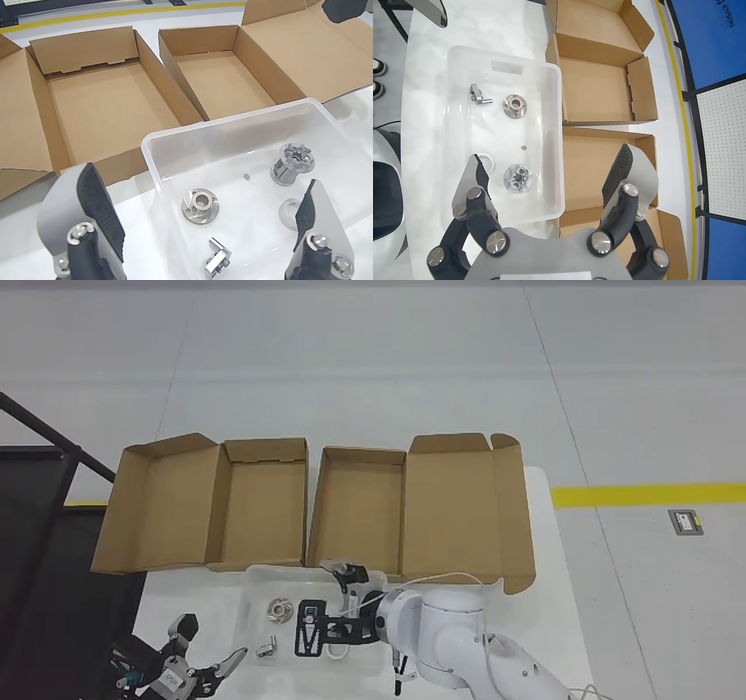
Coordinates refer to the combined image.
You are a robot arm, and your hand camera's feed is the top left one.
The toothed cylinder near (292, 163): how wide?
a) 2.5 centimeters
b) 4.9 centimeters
b
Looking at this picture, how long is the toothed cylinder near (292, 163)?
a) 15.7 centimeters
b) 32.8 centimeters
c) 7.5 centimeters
c
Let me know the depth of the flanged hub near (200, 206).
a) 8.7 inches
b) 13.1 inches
b
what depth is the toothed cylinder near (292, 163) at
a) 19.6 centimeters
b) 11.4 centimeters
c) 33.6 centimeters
c
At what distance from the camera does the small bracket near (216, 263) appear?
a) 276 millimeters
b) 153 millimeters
a
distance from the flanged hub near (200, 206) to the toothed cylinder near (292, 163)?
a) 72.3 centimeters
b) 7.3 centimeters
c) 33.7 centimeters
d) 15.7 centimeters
d
